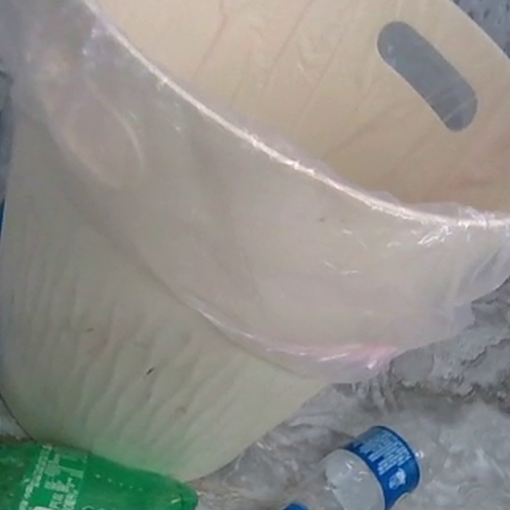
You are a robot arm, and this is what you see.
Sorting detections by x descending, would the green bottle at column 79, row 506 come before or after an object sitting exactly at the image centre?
After
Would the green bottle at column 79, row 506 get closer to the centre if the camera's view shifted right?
No
